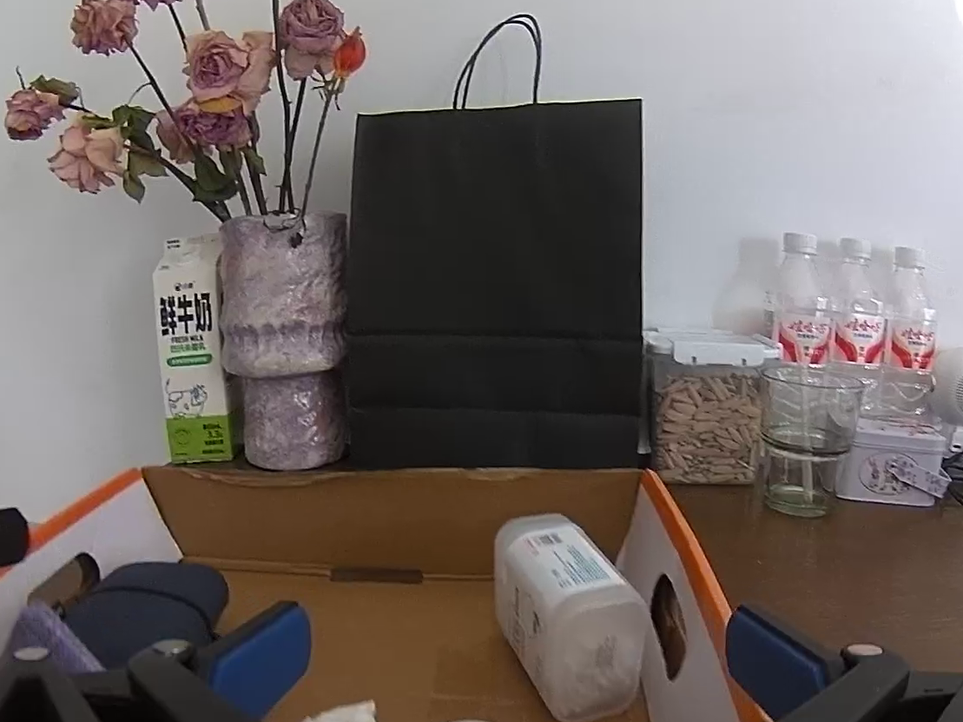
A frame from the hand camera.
The maximum extent of the white plastic bottle at (567, 611) is roughly 10.3 centimetres.
The vector from the white plastic bottle at (567, 611) to the open cardboard box at (389, 513) has a length of 16.4 centimetres.
Measured from the camera, the farther of the white plastic bottle at (567, 611) and the open cardboard box at (389, 513) is the open cardboard box.
The distance from the camera to the brown wooden table at (912, 611) is 33.7 centimetres.
